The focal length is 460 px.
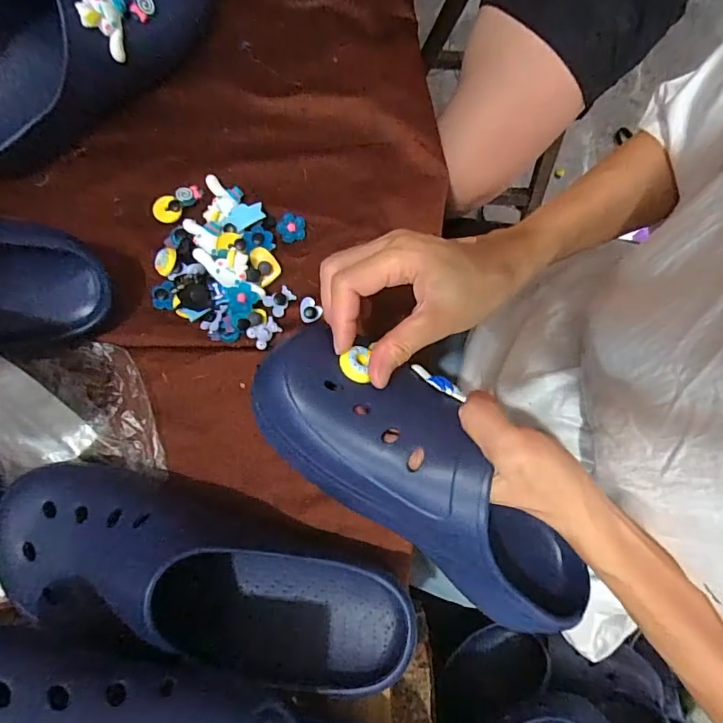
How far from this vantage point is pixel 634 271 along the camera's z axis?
30.7 centimetres

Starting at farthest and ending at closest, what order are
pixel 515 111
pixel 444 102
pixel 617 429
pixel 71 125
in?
pixel 444 102 > pixel 515 111 > pixel 71 125 > pixel 617 429

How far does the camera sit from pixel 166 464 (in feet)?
1.20

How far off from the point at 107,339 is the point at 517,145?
1.611 ft

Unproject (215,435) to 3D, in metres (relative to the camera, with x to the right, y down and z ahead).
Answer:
(-0.118, 0.060, 0.374)

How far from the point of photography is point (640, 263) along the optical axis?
30.3 centimetres

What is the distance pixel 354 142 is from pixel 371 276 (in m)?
0.23

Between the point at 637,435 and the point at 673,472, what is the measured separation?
0.03 meters

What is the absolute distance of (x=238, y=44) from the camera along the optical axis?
1.442 feet

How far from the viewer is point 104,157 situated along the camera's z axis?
433 mm

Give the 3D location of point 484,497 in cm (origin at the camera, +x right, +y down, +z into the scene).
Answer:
(6.8, 7.5, 25.6)

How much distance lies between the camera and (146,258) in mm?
410

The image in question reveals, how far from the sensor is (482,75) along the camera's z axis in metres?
0.52

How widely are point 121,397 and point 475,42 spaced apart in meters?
0.53

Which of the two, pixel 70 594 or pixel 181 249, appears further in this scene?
pixel 181 249

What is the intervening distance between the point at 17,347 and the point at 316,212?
266 millimetres

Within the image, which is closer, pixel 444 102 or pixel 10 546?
pixel 10 546

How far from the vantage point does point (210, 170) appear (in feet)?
1.38

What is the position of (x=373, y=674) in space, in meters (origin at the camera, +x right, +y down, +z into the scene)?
(0.008, 0.211, 0.311)

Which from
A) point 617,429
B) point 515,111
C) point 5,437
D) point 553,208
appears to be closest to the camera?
point 617,429

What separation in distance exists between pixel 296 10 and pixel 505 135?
261 mm

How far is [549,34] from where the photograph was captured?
563 mm

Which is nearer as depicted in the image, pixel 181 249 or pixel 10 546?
pixel 10 546
